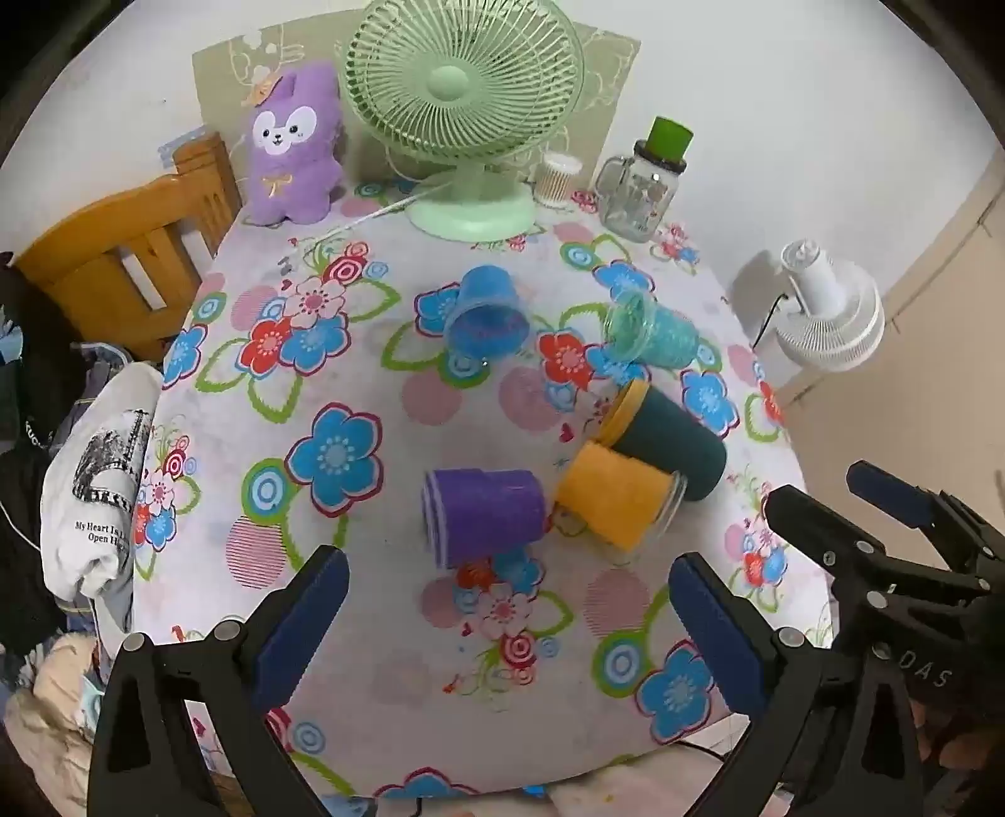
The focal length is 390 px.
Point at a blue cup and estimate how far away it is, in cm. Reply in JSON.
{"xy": [487, 324], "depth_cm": 35.7}
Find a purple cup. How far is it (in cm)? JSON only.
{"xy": [476, 515], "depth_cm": 23.1}
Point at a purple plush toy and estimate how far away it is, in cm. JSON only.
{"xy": [281, 148], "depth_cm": 30.4}
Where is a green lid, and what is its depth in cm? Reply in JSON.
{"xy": [668, 140], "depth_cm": 33.8}
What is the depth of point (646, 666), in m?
0.259
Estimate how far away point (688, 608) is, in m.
0.096
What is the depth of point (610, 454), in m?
0.275
